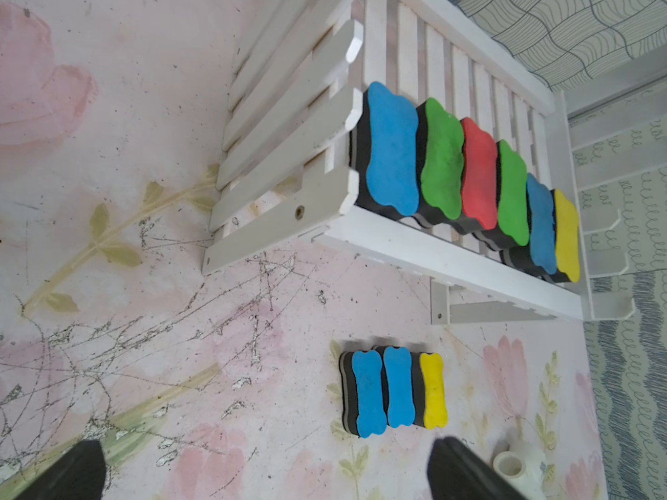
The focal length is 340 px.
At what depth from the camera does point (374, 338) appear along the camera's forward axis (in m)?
0.375

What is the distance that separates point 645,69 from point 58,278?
1.602 feet

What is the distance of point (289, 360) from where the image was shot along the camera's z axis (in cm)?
30.3

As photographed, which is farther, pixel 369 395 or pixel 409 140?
pixel 369 395

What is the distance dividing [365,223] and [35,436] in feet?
0.757

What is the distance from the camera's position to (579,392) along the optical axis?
637mm

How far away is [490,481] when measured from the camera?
81 millimetres

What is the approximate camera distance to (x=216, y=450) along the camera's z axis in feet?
0.806

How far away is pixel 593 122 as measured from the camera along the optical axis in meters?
0.372

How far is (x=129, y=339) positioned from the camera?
221 mm

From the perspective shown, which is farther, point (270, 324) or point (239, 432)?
point (270, 324)

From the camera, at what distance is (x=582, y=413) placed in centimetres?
62.9

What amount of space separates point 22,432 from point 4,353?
0.046 metres

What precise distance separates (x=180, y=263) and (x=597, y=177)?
369 millimetres

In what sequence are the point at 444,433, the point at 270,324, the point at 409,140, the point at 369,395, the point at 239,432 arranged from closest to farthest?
the point at 409,140
the point at 239,432
the point at 270,324
the point at 369,395
the point at 444,433

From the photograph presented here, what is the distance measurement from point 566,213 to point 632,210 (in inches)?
21.74

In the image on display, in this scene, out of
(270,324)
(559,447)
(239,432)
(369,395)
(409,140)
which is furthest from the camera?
(559,447)

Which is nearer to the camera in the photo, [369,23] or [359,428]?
[369,23]

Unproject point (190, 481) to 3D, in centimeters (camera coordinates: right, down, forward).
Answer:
(-10.4, 15.8, 23.0)

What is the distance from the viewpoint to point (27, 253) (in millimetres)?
191

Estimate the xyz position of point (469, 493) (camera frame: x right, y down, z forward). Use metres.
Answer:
(0.030, 0.052, 0.084)

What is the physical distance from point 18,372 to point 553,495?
0.646 metres

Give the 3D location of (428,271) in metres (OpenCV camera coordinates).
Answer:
(0.053, 0.012, 0.217)
